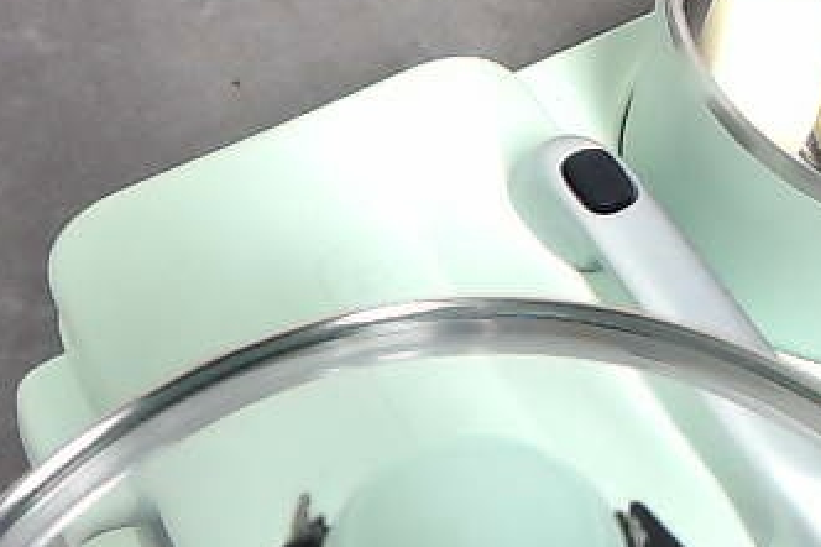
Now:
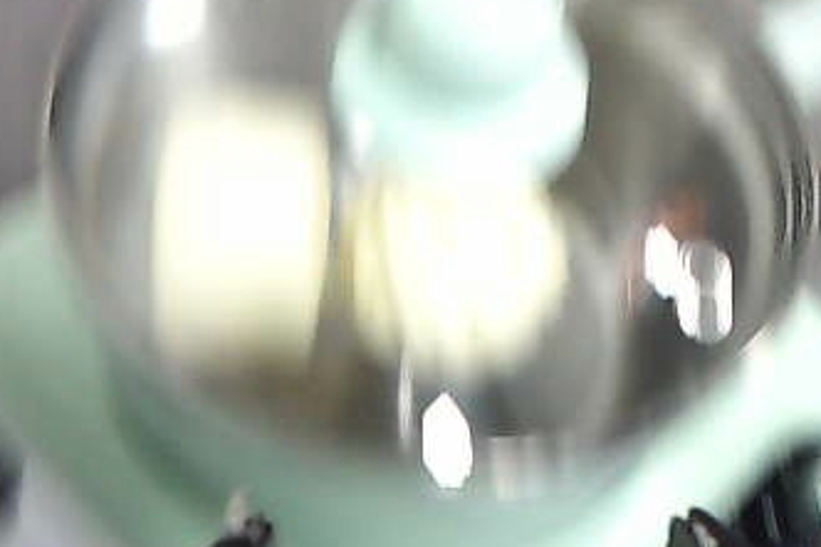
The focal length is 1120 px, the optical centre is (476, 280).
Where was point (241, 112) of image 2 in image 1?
out of view
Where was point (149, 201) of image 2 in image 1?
[711, 26]
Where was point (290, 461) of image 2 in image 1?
[819, 187]
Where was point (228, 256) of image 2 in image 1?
[760, 70]
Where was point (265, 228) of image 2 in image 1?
[786, 58]
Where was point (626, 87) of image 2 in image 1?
out of view
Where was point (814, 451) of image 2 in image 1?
out of view
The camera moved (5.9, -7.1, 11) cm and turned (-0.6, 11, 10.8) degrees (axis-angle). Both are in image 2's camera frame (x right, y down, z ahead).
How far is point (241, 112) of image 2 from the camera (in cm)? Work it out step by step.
Match in image 1: out of view, so can't triangulate
Estimated depth ≈ 26.0 cm
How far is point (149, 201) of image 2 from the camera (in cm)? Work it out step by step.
Match in image 1: (711, 26)
Lens distortion: small
Corrected for the turn = (711, 26) rotated by (0.6, -11, -10.8) degrees = (442, -1)
Shift in x = 442 - 149 = 293 px
Pixels from centre = 442 - 476 = -34 px
Depth = (focal length * move right - pixels from centre * move ahead) / shift = (1120 * 5.9 - (-34) * 11) / 293 = (6608 - (-374)) / 293 = 6982 / 293 = 23.8 cm
